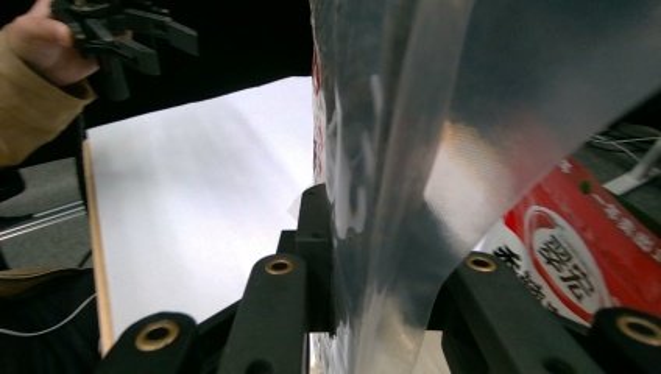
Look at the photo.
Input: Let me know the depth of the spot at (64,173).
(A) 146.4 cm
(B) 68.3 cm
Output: (A)
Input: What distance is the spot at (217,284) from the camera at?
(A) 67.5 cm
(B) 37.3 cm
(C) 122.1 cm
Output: (B)
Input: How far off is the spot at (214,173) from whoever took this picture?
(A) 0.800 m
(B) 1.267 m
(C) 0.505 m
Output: (C)
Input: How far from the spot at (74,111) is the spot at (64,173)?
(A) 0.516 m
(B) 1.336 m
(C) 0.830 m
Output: (B)
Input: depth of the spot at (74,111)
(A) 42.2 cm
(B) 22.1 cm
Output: (A)
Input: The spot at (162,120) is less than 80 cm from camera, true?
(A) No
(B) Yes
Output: (B)
